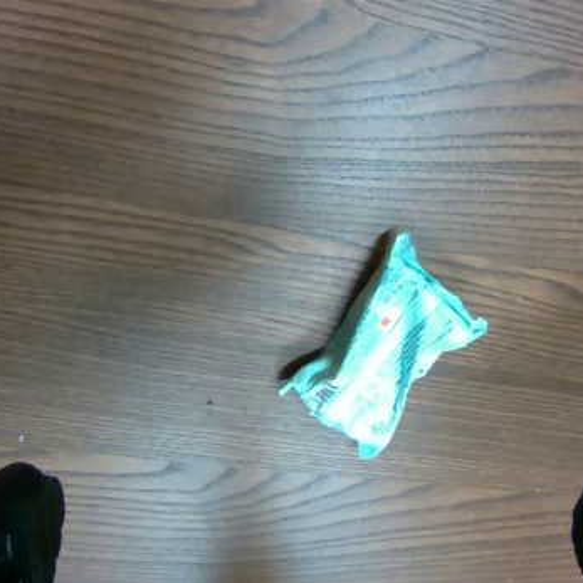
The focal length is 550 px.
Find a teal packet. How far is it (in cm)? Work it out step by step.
Position in the image: (409, 321)
Edge pixels: (331, 425), (440, 284)
Size in pixels = √((440 - 331)² + (425 - 284)²) = 178 px
Physical size ≈ 10.9 cm
Distance = focal length × physical size / size in pixels = 550 × 10.9 / 178 = 33.7 cm
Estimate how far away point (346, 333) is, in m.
0.320
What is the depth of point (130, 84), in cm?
28.8
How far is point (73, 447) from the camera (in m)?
0.345
